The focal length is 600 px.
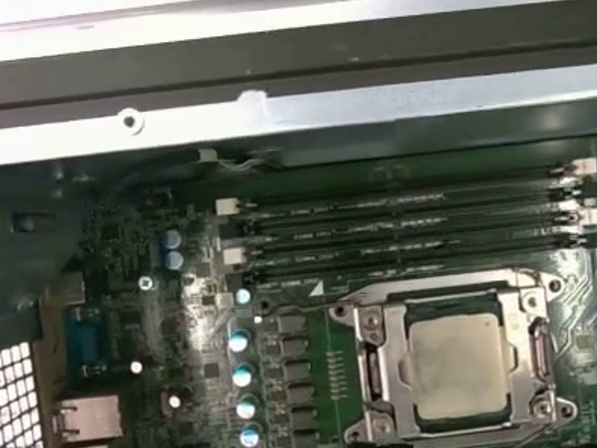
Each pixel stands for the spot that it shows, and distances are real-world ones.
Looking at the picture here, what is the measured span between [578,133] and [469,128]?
6.2cm

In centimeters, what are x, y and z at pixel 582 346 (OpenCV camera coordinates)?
(12.4, 5.4, 25.2)

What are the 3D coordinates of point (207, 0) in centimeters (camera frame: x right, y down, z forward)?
(-4.2, -10.5, 28.6)

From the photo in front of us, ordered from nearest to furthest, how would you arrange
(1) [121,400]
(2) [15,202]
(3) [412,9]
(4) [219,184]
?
(2) [15,202]
(1) [121,400]
(4) [219,184]
(3) [412,9]

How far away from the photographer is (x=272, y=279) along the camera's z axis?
25.8cm

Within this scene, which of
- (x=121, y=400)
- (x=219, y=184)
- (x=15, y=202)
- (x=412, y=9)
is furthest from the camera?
(x=412, y=9)

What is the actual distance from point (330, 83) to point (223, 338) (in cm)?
17.3

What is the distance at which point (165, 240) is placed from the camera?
25.5cm

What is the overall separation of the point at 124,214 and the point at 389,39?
0.183m

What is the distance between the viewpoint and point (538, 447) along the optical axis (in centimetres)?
25.3

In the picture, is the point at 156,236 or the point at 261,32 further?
the point at 156,236

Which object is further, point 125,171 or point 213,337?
point 213,337

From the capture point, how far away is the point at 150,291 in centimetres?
26.3

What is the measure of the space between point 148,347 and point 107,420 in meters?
0.037

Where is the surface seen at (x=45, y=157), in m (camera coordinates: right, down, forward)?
(-0.046, -0.012, 0.114)

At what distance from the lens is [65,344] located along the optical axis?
251 mm

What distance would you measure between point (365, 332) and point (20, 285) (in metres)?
0.133

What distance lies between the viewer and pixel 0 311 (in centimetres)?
19.0

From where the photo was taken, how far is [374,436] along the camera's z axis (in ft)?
0.828

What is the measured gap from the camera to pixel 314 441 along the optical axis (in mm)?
254

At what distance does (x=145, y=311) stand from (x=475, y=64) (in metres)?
0.196

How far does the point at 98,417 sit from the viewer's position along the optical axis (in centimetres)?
23.5

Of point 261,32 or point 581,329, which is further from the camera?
point 581,329
